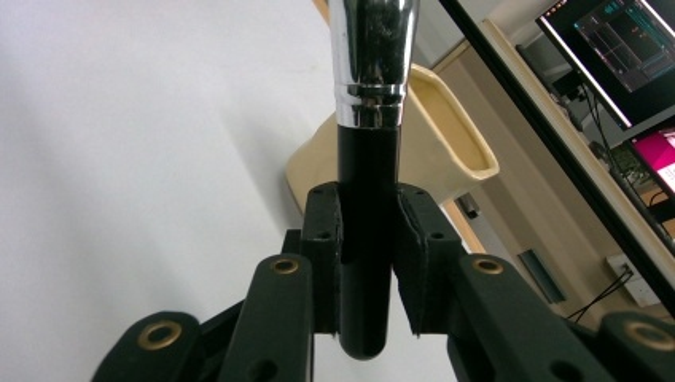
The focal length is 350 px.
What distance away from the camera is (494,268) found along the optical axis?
67 mm

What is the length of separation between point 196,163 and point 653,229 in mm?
1531

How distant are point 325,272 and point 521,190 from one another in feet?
4.51

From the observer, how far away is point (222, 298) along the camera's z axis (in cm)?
17.0

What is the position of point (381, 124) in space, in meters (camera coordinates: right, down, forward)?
(0.011, -0.016, 0.082)

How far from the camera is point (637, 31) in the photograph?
4.161 feet

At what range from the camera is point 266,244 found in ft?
0.68

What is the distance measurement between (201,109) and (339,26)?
0.580ft

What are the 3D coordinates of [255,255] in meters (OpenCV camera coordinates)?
(-0.046, 0.036, 0.197)

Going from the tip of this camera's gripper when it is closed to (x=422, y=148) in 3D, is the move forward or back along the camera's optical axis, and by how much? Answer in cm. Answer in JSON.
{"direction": "forward", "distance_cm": 6.1}

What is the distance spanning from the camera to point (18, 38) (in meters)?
0.17

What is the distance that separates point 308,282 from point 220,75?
23.7 cm

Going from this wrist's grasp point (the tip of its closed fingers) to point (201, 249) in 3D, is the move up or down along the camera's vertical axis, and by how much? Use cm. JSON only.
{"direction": "down", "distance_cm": 2.1}

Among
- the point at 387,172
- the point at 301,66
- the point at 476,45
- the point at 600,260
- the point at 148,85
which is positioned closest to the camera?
the point at 387,172

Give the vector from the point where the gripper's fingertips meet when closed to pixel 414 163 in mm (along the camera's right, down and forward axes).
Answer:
(31, -23, 65)

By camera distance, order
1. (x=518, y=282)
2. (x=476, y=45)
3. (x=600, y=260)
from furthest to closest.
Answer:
(x=600, y=260), (x=476, y=45), (x=518, y=282)

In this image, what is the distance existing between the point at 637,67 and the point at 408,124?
162.0cm

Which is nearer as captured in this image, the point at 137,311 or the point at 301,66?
the point at 137,311

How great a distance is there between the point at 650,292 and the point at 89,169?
4.641 ft

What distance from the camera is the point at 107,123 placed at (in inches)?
6.98

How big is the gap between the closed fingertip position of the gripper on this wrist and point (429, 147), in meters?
0.08

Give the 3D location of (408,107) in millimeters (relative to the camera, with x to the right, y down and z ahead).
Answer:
(37, -43, 174)

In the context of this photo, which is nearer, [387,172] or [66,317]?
[387,172]

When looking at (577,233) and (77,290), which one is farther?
(577,233)

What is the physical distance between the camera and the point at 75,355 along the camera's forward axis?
0.12m

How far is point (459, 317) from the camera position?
0.221ft

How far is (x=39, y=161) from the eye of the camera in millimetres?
148
